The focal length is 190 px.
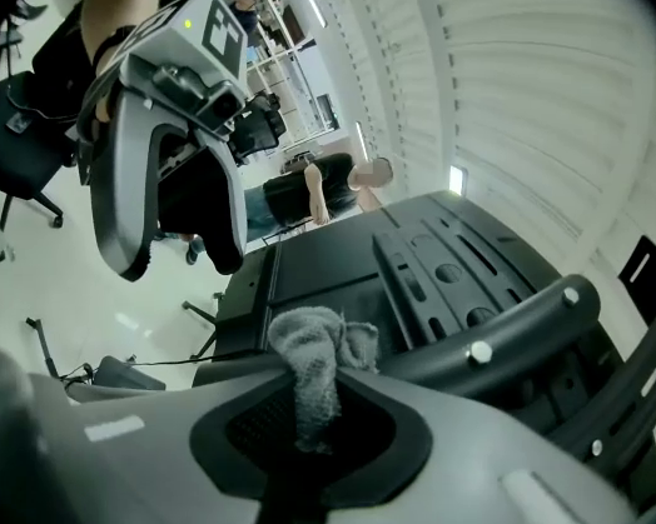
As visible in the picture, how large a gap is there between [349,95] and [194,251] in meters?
4.758

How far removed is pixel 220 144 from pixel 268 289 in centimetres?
32.7

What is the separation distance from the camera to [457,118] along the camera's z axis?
1.565 m

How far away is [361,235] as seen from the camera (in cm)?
46.1

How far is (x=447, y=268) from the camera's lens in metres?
0.204

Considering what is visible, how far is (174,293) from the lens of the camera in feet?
3.946

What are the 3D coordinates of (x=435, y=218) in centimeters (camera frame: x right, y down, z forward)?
(17.0, -7.0, 27.8)

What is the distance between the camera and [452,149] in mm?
1847

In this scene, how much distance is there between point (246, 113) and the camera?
2580 mm

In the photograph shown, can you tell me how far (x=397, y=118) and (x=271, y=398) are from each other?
13.068 feet

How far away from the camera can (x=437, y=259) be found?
8.61 inches

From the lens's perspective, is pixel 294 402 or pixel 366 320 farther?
pixel 366 320

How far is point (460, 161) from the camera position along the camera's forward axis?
1876 mm

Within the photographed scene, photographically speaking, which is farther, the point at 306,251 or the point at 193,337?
the point at 193,337

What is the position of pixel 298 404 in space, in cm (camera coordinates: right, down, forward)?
(-1.5, 7.4, 8.3)

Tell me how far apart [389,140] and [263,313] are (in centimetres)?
390.6

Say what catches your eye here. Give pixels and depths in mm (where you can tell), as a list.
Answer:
- black stand bar [505, 325]
- cloth [314, 358]: 91 mm

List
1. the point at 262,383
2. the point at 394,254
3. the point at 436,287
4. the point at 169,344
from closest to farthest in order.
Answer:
the point at 262,383, the point at 436,287, the point at 394,254, the point at 169,344
